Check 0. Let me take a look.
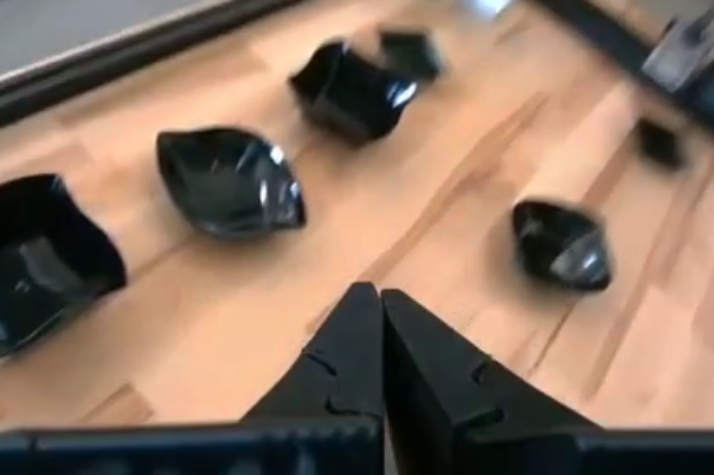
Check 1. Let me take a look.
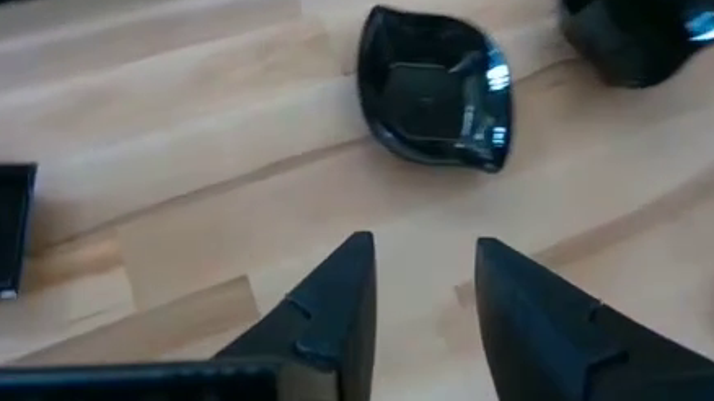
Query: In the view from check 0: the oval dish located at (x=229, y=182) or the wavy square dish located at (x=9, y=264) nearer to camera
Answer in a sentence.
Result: The wavy square dish is nearer the lens.
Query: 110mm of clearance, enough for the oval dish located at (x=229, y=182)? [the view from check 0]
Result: Yep.
